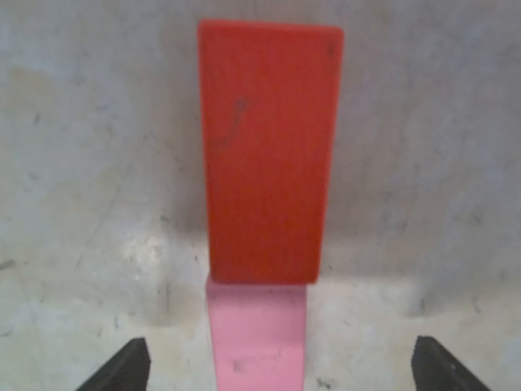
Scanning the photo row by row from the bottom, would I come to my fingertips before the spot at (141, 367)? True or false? False.
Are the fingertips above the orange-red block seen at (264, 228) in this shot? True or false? False.
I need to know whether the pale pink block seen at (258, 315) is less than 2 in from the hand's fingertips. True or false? True.
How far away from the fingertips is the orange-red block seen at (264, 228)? About 4.4 cm.
